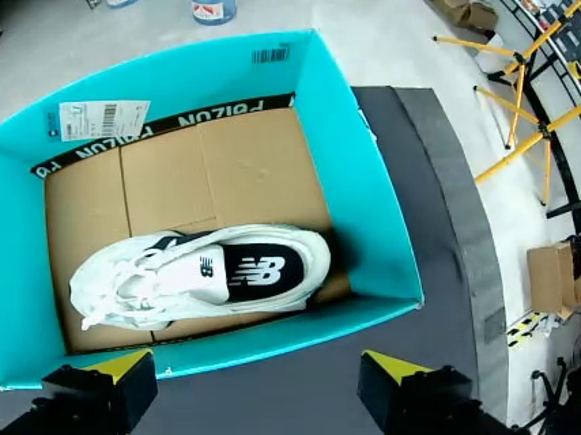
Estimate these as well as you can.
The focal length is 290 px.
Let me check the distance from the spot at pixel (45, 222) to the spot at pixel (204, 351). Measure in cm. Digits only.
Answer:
31.2
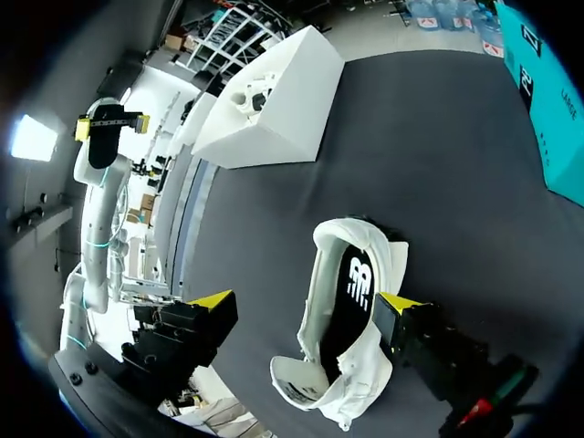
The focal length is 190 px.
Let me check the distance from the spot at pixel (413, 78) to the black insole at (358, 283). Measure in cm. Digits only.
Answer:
36.2
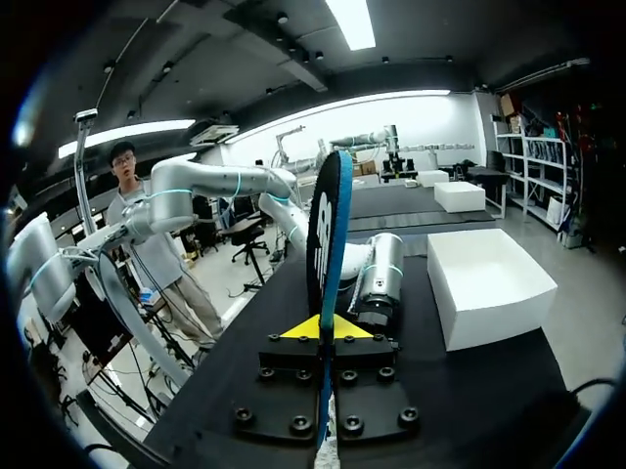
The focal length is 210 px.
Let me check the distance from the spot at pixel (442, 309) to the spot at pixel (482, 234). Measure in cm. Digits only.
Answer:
33.6
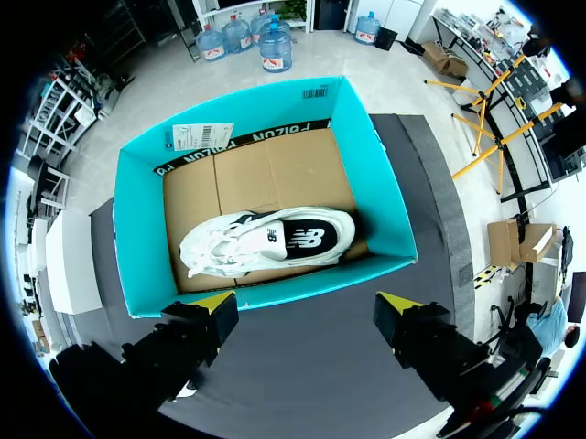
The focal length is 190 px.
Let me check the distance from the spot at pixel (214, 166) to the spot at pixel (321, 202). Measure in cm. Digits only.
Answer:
23.1
